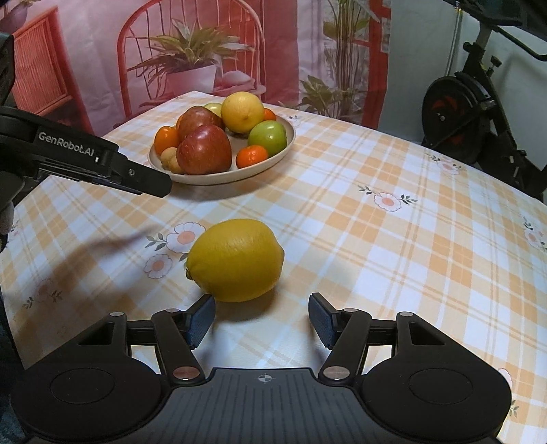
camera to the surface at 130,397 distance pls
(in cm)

4.4 cm

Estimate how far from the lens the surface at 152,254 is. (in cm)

22.1 cm

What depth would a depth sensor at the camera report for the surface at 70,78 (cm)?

43.2 cm

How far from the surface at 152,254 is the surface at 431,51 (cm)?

161.3 cm

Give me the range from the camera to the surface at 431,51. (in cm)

87.0 cm

